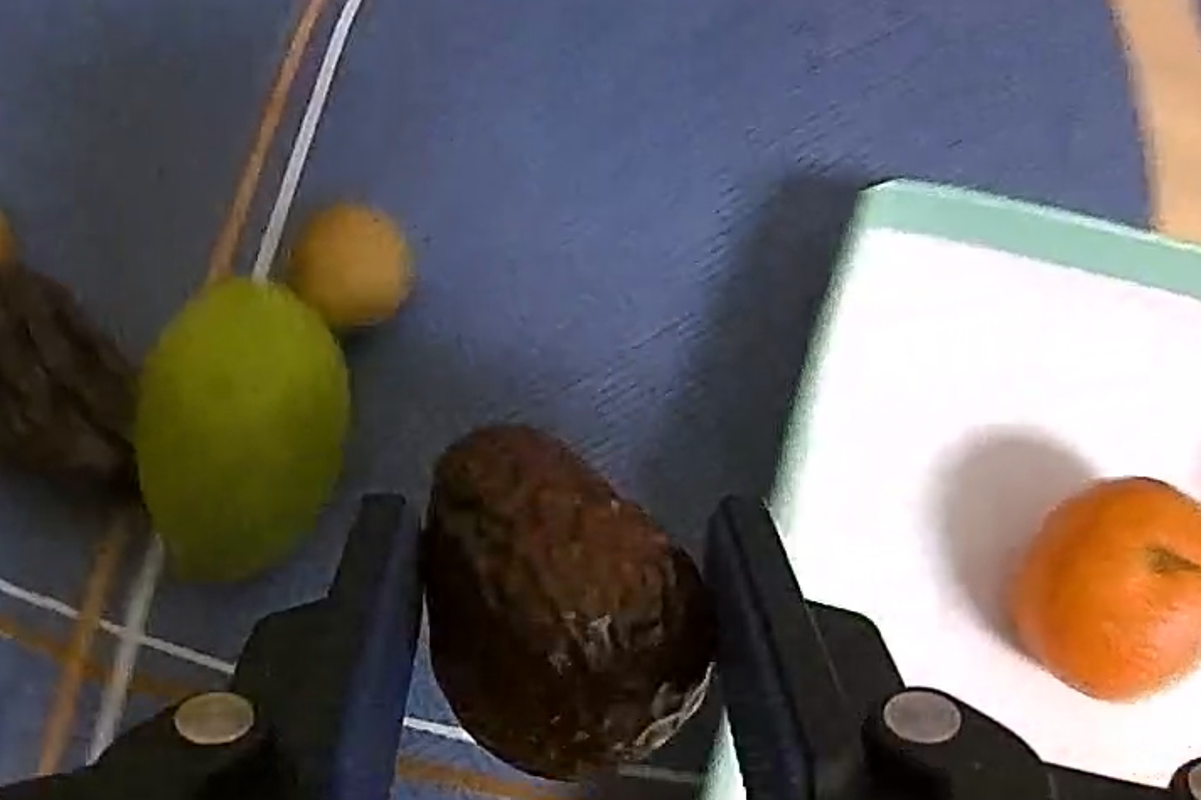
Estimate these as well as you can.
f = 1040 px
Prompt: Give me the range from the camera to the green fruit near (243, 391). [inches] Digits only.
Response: 6.4

